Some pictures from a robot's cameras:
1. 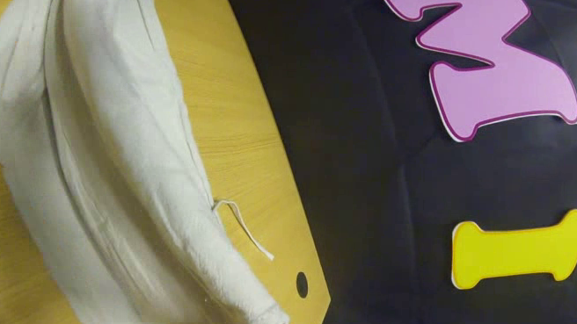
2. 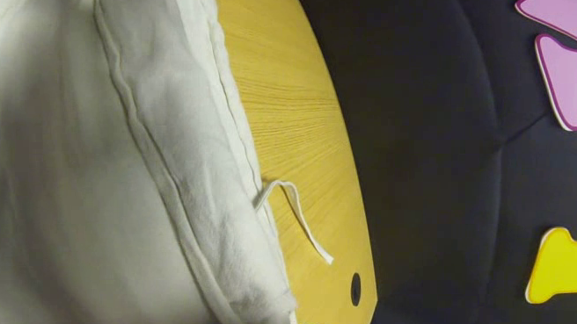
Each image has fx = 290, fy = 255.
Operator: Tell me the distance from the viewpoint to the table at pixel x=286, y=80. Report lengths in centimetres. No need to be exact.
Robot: 29 cm.
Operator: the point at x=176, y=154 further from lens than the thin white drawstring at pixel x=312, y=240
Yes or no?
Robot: No.
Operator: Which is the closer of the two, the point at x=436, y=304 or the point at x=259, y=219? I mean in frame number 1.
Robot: The point at x=259, y=219.
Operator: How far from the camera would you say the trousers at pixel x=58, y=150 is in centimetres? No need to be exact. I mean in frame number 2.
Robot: 8 cm.
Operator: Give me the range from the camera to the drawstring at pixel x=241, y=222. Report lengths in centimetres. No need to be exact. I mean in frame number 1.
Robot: 35 cm.
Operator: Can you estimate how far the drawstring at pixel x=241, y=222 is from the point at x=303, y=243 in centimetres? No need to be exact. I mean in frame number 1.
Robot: 22 cm.
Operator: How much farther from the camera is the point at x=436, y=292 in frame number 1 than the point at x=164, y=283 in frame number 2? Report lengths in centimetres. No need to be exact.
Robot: 38 cm.
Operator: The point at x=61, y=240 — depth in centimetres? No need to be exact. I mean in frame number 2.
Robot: 7 cm.
